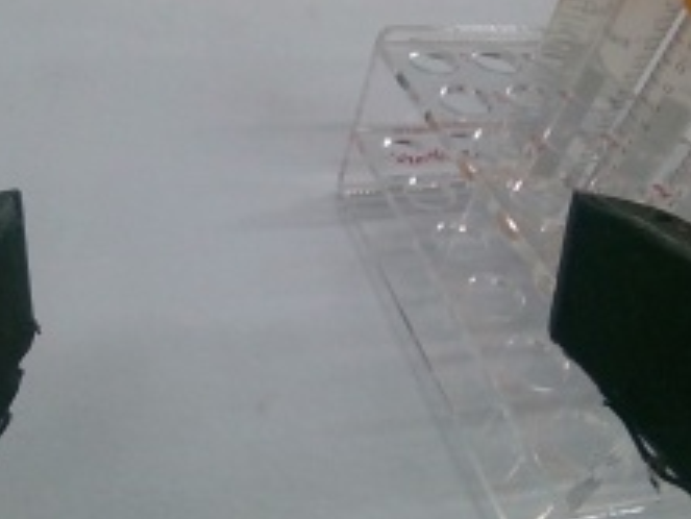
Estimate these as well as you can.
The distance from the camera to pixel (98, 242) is 238 mm.
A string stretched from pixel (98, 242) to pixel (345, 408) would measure 106 mm.
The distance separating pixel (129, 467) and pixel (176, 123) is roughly 167 mm.
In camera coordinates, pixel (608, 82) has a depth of 223 mm.
